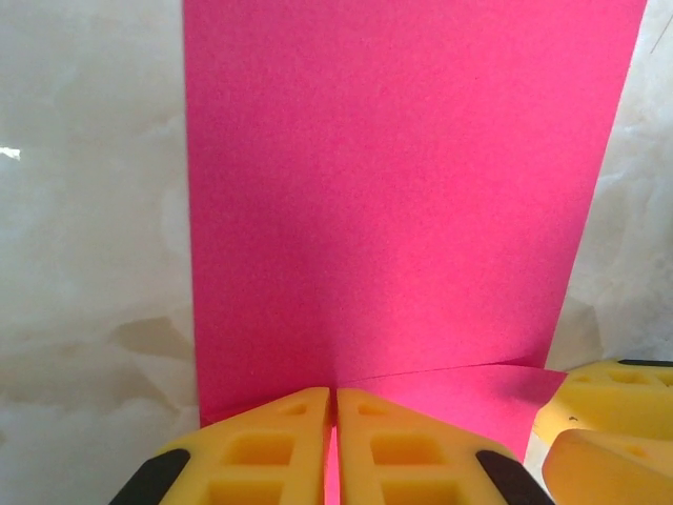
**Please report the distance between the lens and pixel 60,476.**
The depth is 2.9 inches.

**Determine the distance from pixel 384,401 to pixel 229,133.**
That's roughly 2.3 inches.

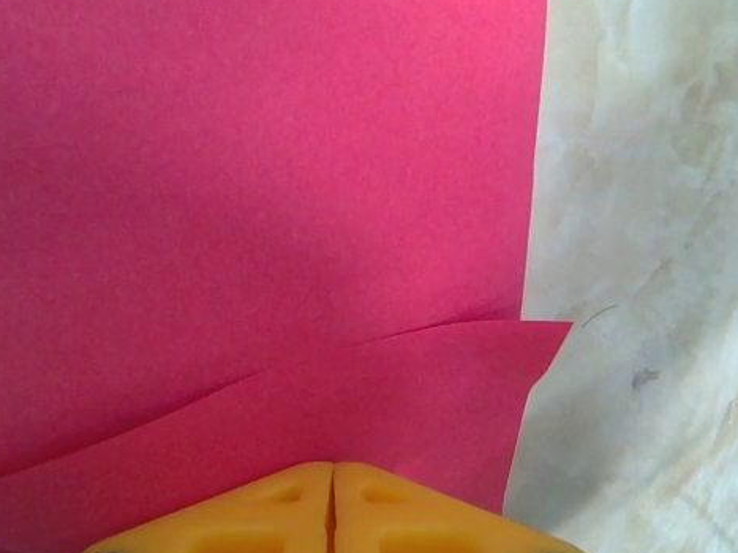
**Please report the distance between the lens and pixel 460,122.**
The depth is 3.6 inches.

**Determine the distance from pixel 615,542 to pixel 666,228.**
That's roughly 3.6 inches.

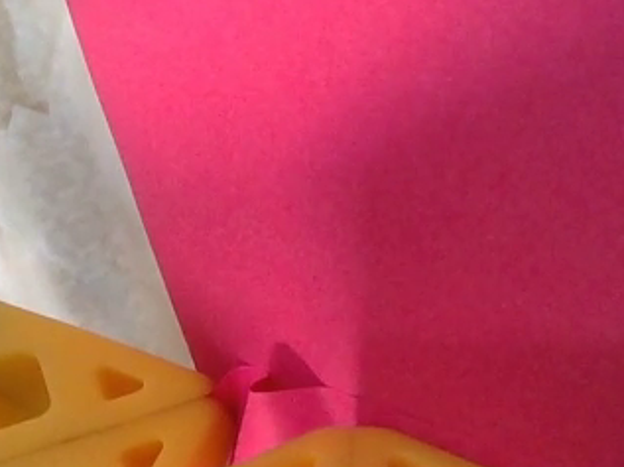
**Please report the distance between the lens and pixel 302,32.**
The depth is 2.9 inches.

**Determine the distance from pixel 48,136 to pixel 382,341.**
That's roughly 3.4 inches.

